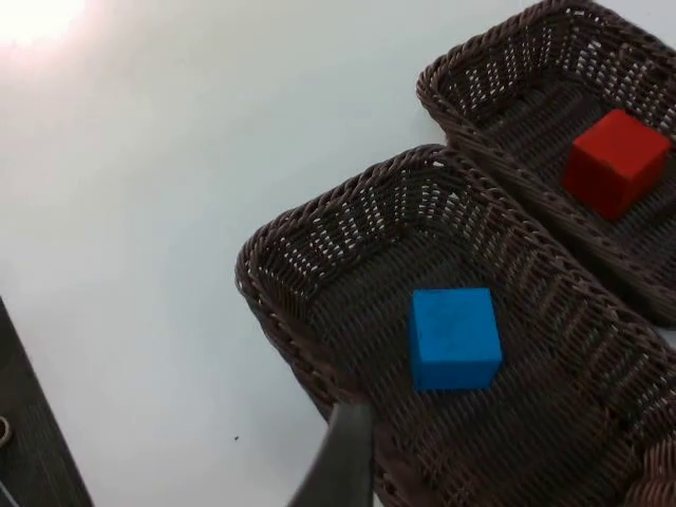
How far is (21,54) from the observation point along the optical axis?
25.07 inches

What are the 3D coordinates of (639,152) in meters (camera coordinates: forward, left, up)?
(0.457, -0.213, 0.084)

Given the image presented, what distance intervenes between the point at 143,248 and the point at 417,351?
24.4 cm

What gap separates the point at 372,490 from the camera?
88mm

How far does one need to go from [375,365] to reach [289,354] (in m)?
0.074

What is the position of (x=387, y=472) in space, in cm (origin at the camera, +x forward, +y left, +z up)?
(35.2, -2.8, -11.0)

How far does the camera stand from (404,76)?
60.6 cm

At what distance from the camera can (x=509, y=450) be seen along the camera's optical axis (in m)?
0.405

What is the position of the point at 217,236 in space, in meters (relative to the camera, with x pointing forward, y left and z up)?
(0.514, 0.095, 0.029)

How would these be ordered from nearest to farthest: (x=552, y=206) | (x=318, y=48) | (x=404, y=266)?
(x=552, y=206) < (x=404, y=266) < (x=318, y=48)

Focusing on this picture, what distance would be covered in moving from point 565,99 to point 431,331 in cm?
28.8

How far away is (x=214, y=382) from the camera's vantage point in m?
0.449

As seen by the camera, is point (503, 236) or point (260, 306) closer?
point (260, 306)

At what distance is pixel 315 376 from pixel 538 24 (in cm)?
36.1

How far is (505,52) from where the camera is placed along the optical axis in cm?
53.6

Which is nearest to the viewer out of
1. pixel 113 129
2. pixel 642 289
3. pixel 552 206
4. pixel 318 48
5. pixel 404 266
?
pixel 642 289

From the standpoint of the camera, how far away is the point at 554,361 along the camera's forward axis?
43.6cm

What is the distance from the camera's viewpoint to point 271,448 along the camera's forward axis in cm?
42.3

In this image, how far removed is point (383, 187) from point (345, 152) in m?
0.103

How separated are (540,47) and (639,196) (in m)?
0.160

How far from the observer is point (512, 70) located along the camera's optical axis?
552 mm

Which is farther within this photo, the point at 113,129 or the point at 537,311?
the point at 113,129

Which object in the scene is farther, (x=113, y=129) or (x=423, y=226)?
(x=113, y=129)
